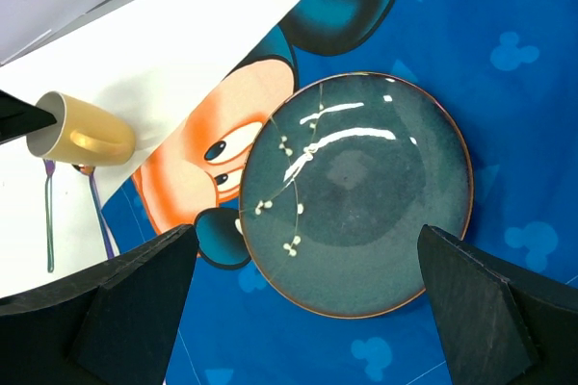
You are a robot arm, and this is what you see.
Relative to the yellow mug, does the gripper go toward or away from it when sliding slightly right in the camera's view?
away from
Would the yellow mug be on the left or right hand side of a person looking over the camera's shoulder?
left
